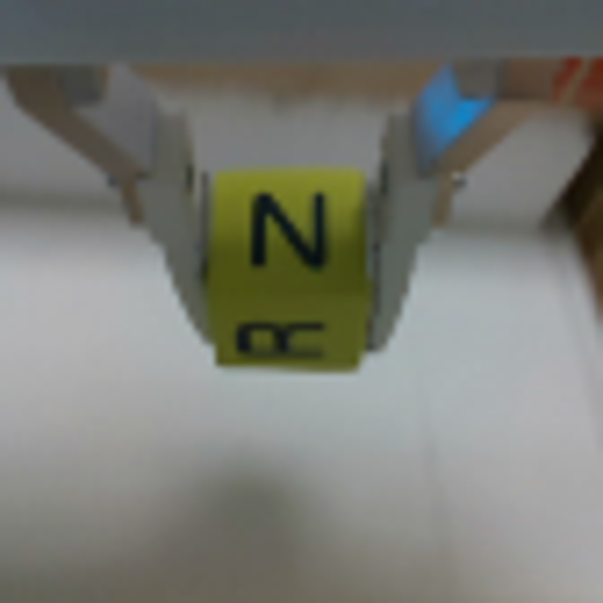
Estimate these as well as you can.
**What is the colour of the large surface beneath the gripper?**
White or light grey

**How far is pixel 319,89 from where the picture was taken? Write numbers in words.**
Twenty-six centimetres.

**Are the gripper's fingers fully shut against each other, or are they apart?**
They are apart

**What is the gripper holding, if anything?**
A yellow block with letters

